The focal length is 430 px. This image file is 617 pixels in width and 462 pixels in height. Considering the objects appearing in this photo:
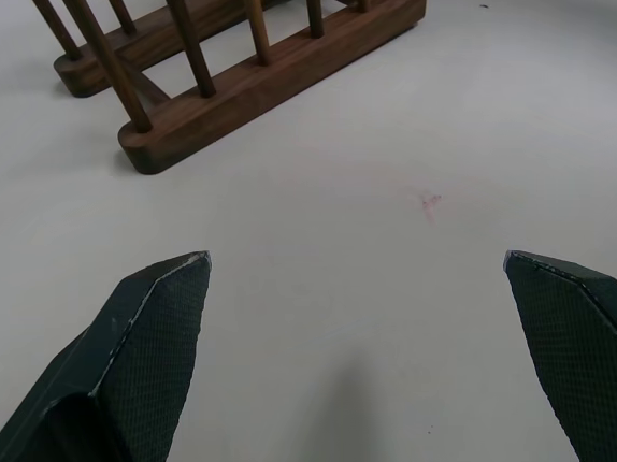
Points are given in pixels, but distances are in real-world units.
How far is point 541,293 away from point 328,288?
0.277ft

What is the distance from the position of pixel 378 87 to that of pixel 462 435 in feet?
0.60

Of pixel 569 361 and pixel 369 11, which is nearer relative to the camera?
pixel 569 361

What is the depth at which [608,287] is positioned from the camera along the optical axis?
0.07m

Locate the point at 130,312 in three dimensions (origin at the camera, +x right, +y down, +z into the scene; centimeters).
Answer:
(-2.8, 1.3, 6.8)

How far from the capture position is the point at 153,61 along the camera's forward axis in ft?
0.92

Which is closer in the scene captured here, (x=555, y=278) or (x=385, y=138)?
(x=555, y=278)

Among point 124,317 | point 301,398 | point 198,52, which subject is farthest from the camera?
point 198,52

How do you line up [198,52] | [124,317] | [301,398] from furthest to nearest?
[198,52], [301,398], [124,317]

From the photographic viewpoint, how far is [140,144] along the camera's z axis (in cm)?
20.8

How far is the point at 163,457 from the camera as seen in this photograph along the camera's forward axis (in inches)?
2.87

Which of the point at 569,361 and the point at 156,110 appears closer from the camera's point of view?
the point at 569,361

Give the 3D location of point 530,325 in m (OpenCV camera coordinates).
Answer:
(0.049, 0.021, 0.091)

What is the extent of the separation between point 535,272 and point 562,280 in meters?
0.01

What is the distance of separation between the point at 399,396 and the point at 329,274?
5.2 cm

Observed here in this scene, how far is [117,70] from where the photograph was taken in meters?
0.19

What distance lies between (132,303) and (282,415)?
0.08 metres

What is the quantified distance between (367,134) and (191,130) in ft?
0.29

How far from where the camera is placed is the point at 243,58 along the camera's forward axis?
0.28 meters

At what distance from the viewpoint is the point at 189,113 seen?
0.22 metres

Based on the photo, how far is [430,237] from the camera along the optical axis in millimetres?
170

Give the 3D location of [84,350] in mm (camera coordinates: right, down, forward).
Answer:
(-33, 18, 63)

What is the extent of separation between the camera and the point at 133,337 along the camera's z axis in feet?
0.22
